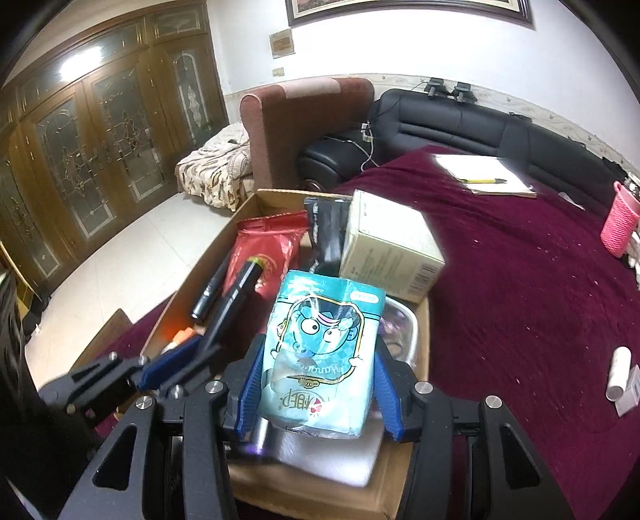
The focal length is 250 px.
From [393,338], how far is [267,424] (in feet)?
0.305

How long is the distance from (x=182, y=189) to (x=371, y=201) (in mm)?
2579

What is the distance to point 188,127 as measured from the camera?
7.438 ft

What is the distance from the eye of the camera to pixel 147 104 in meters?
1.702

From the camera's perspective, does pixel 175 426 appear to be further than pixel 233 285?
No

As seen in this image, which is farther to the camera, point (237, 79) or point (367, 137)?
point (237, 79)

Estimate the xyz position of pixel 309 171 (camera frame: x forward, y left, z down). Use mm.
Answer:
(1269, 35, -574)

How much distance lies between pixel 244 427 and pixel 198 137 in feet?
10.801

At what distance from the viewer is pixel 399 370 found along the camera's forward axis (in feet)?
0.296

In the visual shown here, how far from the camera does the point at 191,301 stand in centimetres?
21.3

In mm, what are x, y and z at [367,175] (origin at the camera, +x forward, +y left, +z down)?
(408, -92, -181)

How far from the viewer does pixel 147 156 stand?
6.760ft

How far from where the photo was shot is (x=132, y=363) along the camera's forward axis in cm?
11.5

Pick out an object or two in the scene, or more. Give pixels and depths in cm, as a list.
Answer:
- notepad (486, 176): 39.1 cm
- maroon-covered table (519, 288): 21.4 cm
- teal cartoon tissue pack (324, 348): 10.6 cm

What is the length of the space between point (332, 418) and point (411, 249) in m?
0.121

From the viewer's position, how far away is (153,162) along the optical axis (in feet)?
7.056

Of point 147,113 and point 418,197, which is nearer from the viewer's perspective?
point 418,197

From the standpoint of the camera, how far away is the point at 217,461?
0.047 meters
